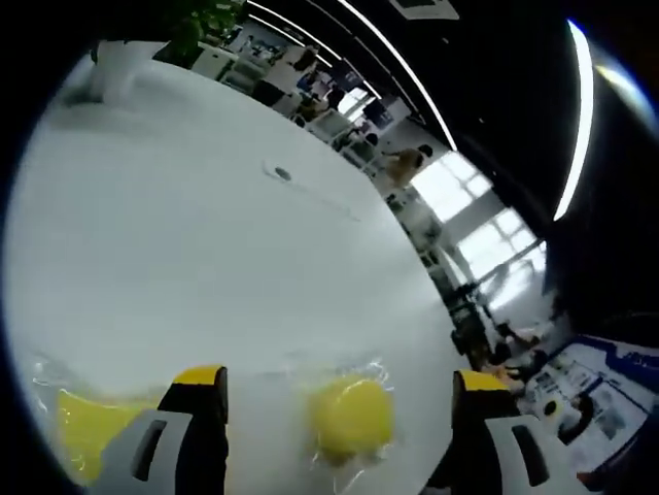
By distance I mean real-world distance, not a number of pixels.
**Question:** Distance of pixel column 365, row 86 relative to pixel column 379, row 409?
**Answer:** 700.3 centimetres or so.

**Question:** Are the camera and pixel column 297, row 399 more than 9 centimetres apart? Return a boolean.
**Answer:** True

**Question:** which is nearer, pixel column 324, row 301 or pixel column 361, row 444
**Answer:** Pixel column 361, row 444 is nearer.

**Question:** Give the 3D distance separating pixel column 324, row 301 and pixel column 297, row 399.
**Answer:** Approximately 13.4 centimetres.

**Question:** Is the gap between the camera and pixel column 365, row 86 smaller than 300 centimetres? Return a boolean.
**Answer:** False

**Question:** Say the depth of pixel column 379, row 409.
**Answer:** 17.0 centimetres or so.

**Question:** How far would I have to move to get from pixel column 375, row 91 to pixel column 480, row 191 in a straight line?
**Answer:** My estimate is 397.5 centimetres.

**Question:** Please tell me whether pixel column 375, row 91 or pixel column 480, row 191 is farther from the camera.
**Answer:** Pixel column 375, row 91 is the farther one.

